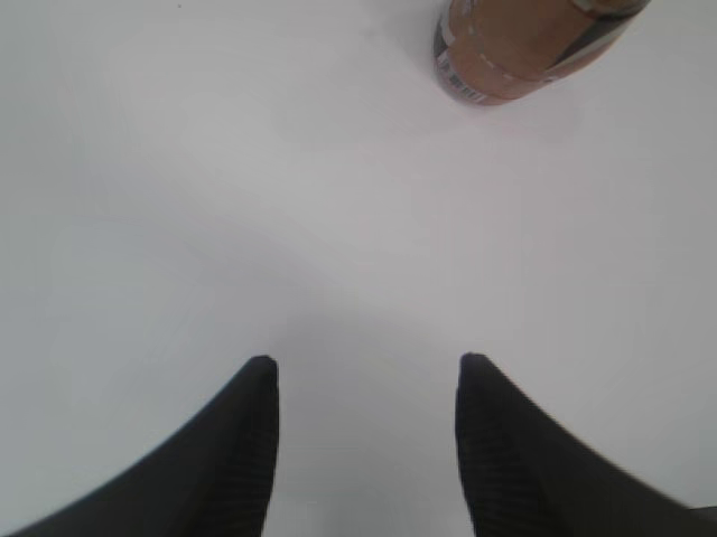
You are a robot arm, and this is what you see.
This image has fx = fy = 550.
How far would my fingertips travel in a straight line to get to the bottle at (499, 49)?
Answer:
Around 15.1 cm
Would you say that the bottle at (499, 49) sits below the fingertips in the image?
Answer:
No
